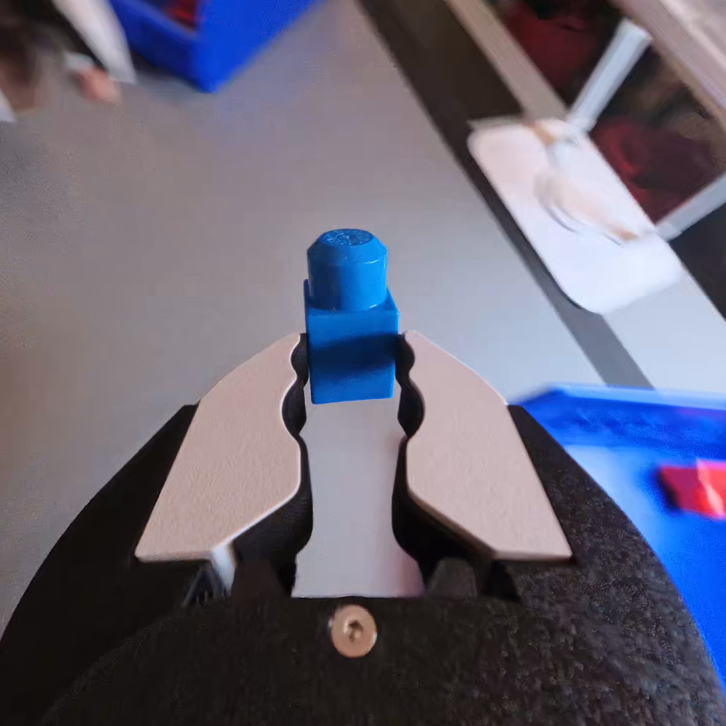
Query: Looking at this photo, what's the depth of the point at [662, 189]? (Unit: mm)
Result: 1352 mm
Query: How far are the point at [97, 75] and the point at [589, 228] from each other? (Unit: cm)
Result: 42 cm
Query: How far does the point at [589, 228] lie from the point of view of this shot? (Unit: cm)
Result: 40 cm
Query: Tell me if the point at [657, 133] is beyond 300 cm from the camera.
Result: nope
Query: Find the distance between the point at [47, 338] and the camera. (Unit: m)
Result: 0.24 m
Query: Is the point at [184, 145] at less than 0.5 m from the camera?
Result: yep
